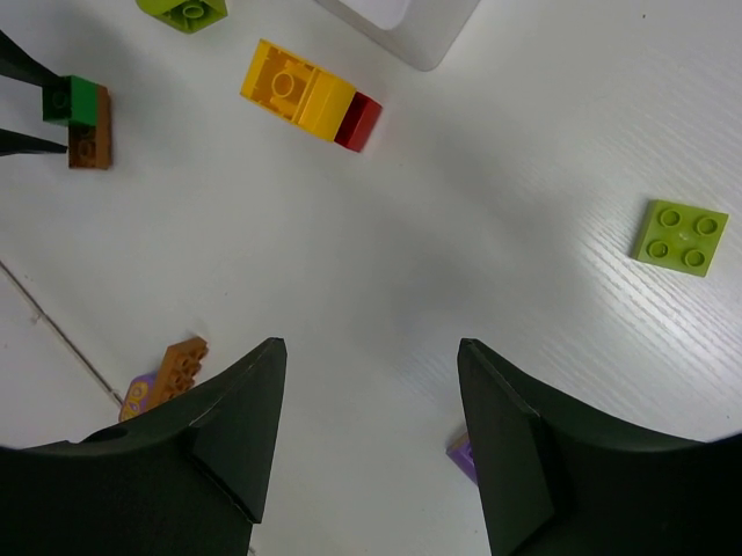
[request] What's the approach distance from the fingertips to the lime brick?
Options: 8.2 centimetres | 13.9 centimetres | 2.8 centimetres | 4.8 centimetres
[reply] 8.2 centimetres
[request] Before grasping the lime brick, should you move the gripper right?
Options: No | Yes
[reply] Yes
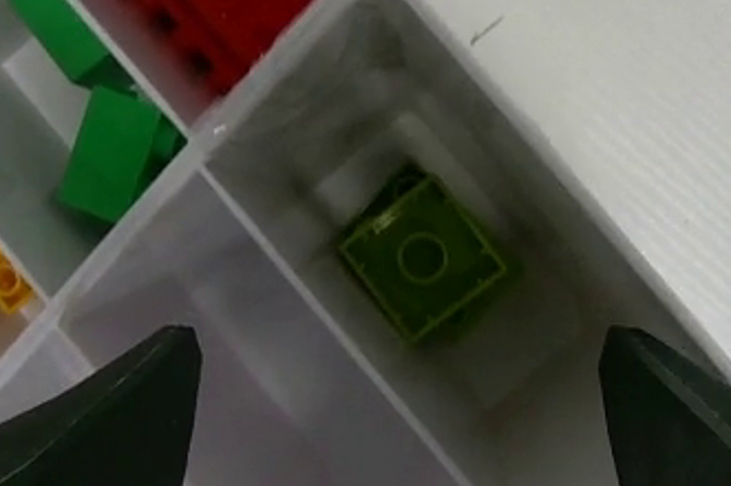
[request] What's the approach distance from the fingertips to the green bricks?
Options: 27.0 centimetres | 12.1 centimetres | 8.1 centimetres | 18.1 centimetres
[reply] 8.1 centimetres
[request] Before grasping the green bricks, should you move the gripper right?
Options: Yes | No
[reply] No
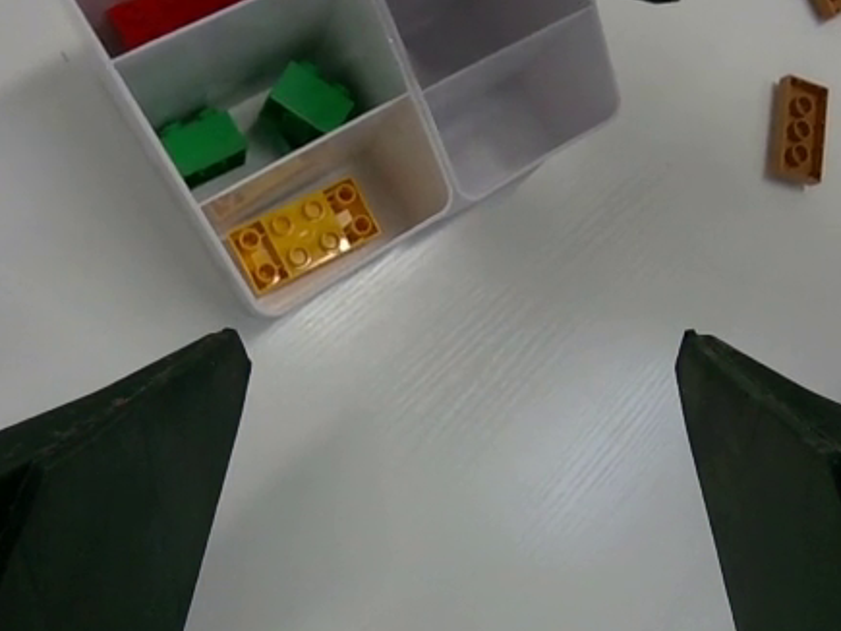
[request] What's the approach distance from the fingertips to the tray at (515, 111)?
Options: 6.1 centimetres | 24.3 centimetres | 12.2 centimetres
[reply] 24.3 centimetres
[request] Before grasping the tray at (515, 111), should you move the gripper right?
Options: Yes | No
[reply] Yes
